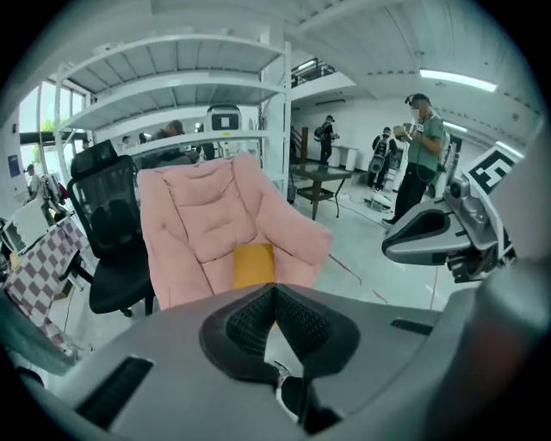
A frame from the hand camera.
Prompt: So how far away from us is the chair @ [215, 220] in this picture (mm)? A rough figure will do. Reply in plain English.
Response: The chair @ [215, 220] has a depth from the camera of 648 mm.

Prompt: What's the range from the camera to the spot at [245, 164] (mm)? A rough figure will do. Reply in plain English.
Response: The camera sees the spot at [245, 164] at a depth of 726 mm.

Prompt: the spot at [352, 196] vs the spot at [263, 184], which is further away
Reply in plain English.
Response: In this photo, of the spot at [352, 196] and the spot at [263, 184], the more distant one is the spot at [352, 196].

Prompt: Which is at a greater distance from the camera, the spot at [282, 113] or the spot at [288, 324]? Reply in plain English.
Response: Of the pair the spot at [282, 113] and the spot at [288, 324], the one farther out is the spot at [282, 113].

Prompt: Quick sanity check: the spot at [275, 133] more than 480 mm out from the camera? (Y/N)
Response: Y

